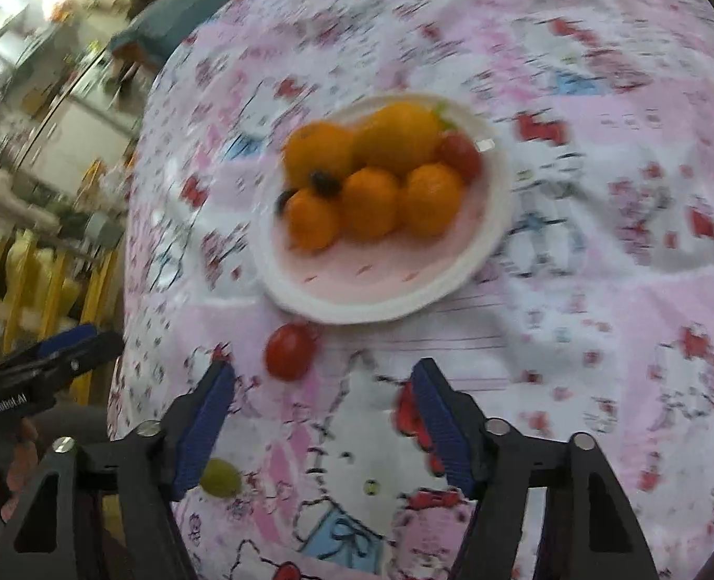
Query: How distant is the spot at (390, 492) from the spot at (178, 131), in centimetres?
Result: That's roughly 47.7 cm.
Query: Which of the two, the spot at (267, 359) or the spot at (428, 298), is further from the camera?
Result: The spot at (267, 359), it's more distant.
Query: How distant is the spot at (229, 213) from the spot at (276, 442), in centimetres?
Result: Approximately 20.1 cm.
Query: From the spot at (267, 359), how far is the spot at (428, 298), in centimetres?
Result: 10.9 cm or so.
